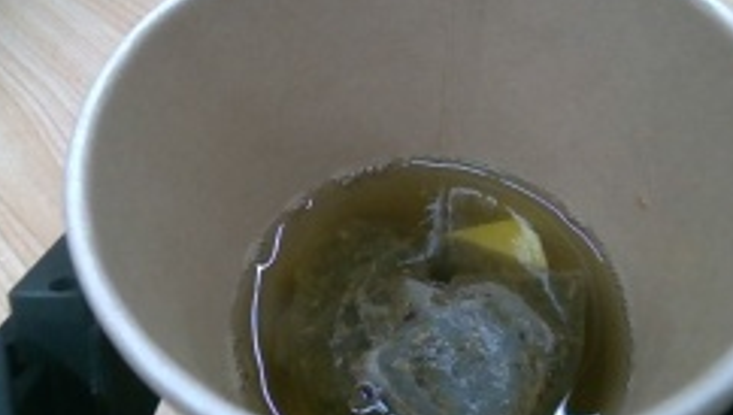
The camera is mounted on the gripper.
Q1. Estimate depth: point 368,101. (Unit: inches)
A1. about 4.1 in

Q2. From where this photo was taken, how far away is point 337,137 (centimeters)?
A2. about 10.7 cm

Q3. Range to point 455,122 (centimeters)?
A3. about 10.9 cm

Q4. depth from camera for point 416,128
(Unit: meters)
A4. about 0.111 m

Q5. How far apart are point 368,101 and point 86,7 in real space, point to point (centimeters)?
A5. about 16.6 cm

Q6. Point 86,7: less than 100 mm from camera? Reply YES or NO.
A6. NO

